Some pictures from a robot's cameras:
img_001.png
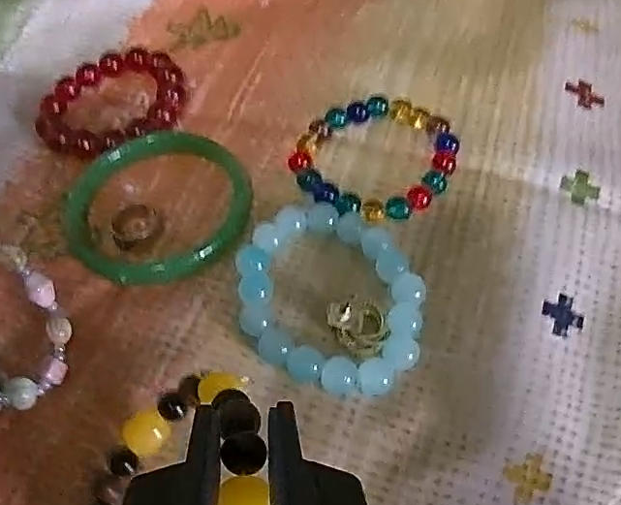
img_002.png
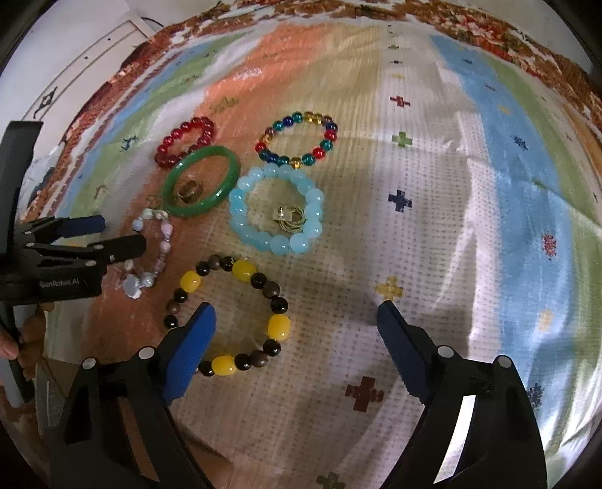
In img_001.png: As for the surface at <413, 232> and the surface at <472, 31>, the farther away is the surface at <472, 31>.
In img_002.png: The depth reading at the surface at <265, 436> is 10 cm.
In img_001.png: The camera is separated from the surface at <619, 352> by 18 cm.
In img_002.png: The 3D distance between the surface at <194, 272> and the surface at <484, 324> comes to 18 cm.
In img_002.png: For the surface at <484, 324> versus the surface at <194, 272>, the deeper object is the surface at <194, 272>.
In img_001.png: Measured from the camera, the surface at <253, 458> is 11 cm away.
